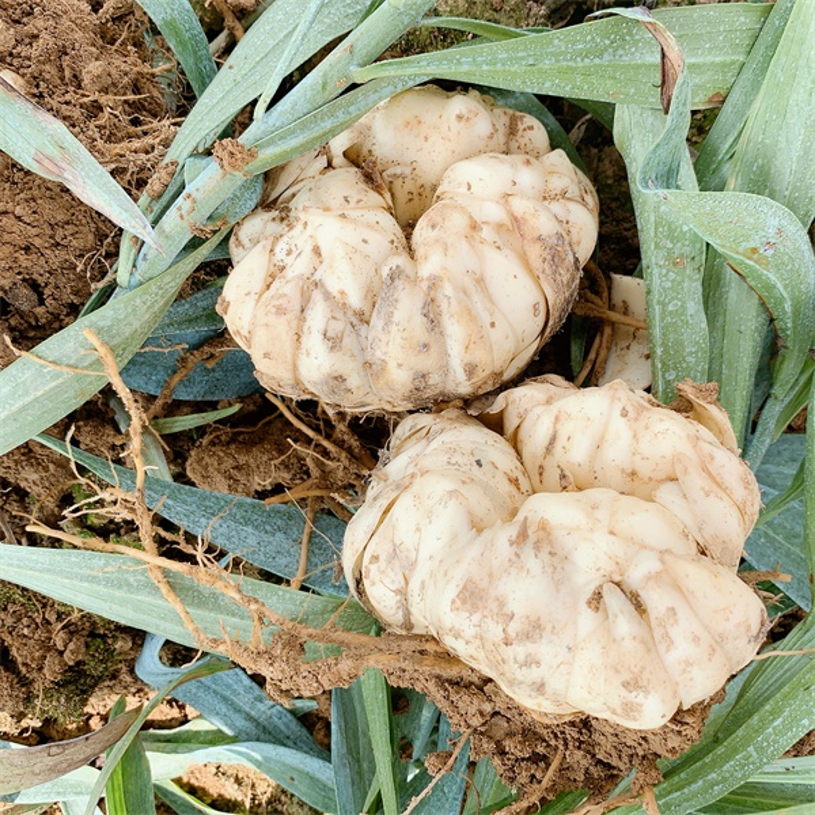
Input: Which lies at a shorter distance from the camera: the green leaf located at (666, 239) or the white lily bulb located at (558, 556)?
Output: the white lily bulb
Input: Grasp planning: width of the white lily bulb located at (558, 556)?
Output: 86mm
